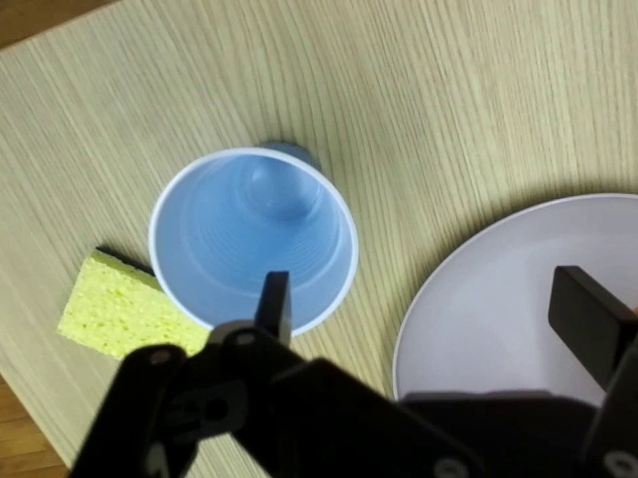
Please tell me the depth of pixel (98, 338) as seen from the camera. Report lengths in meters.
0.354 m
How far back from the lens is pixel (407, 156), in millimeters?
319 mm
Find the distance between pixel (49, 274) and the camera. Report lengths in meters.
0.363 m
